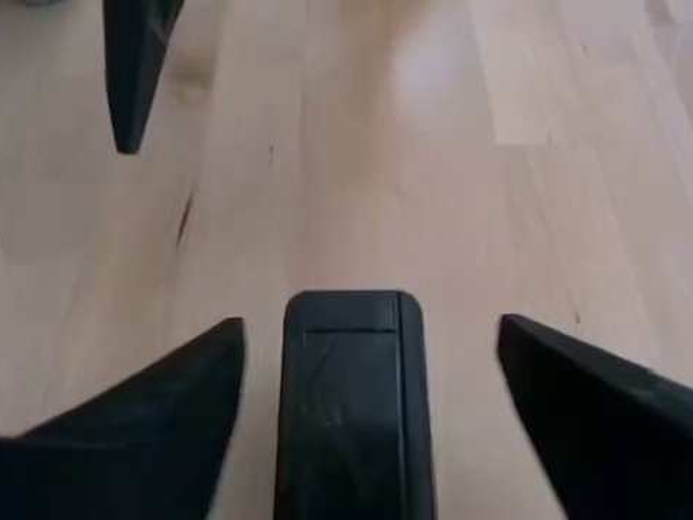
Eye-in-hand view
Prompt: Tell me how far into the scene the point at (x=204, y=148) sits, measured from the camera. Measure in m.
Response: Around 0.223 m

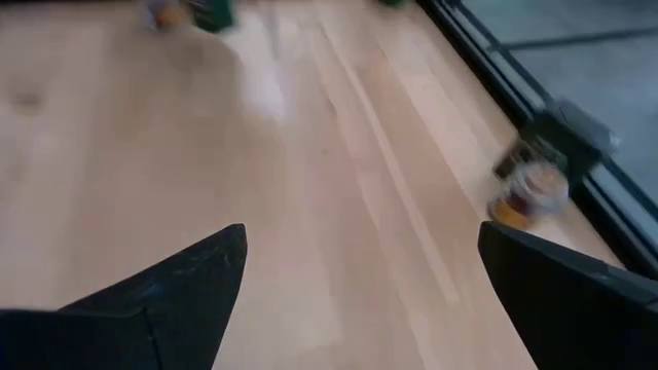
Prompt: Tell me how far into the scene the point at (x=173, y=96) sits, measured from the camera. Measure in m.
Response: Around 0.354 m

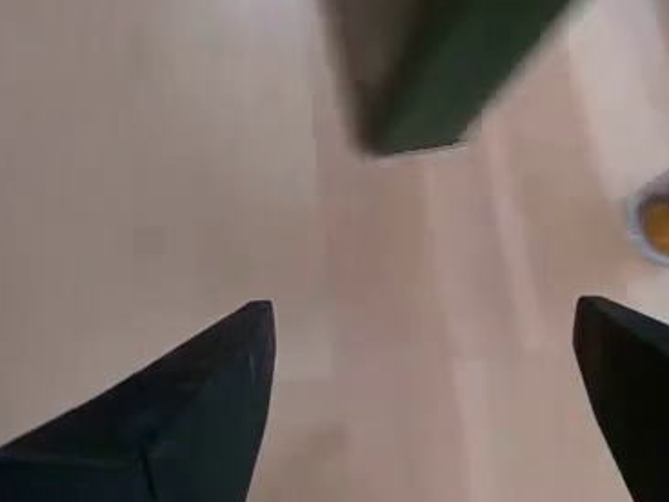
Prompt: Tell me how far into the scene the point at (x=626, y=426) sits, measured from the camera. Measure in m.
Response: Around 0.088 m

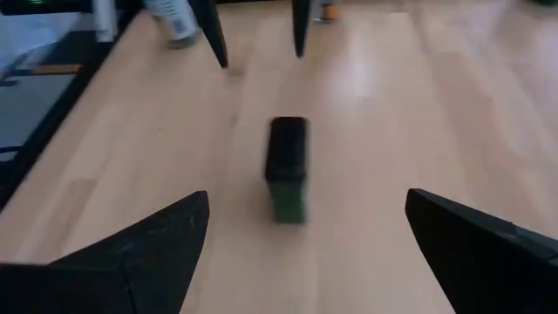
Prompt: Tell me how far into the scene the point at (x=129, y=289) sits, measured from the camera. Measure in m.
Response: Around 0.060 m

